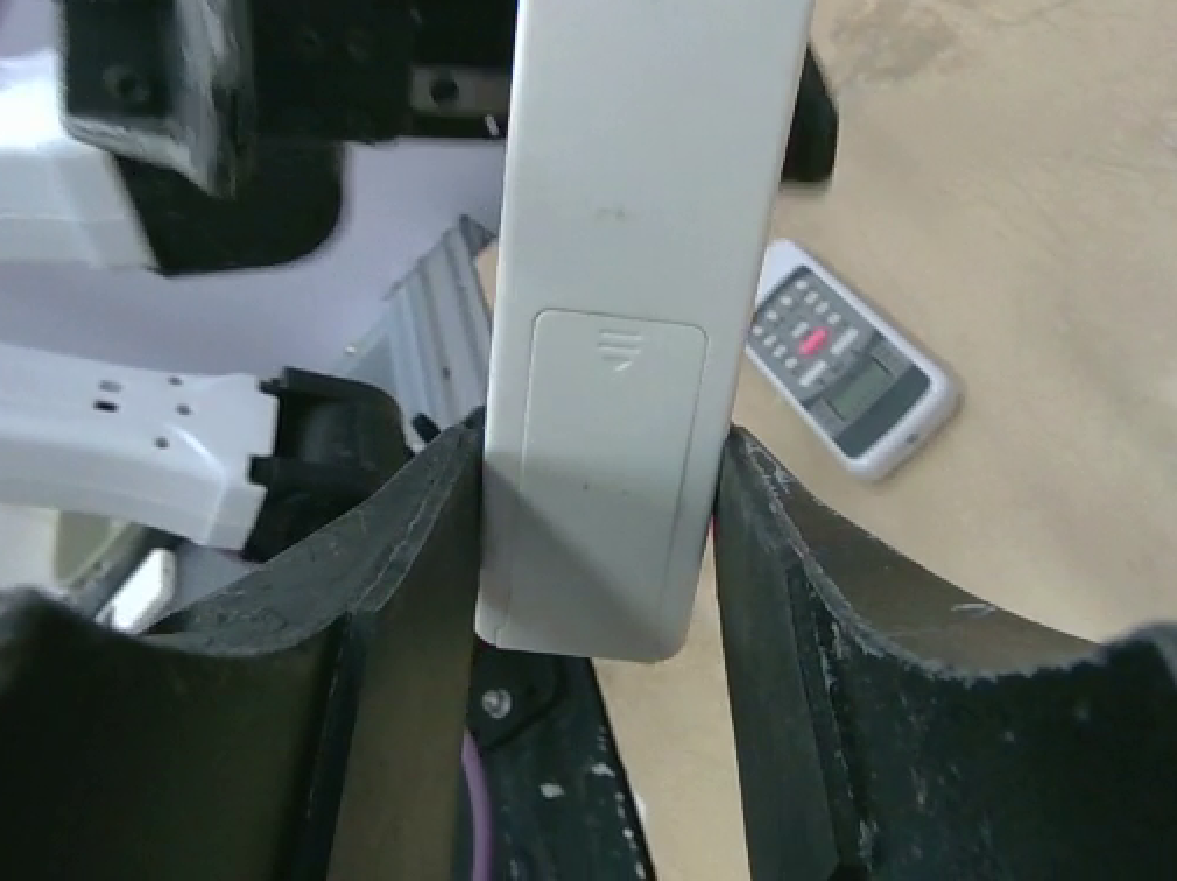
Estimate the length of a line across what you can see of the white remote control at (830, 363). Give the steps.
Physical size: about 5.2 cm
Edges: (793, 404), (877, 313)
Size in pixels = sqrt((877 - 793)^2 + (404 - 313)^2) = 124 px
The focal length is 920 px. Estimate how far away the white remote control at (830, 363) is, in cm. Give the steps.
Distance from the camera = focal length * physical size / size in pixels = 920 * 5.2 / 124 = 38.6 cm
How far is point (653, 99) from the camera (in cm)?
11.2
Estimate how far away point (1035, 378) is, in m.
0.345
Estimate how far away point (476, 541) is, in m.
0.124
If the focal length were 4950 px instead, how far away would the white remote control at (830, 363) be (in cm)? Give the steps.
Distance from the camera = focal length * physical size / size in pixels = 4950 * 5.2 / 124 = 207.6 cm
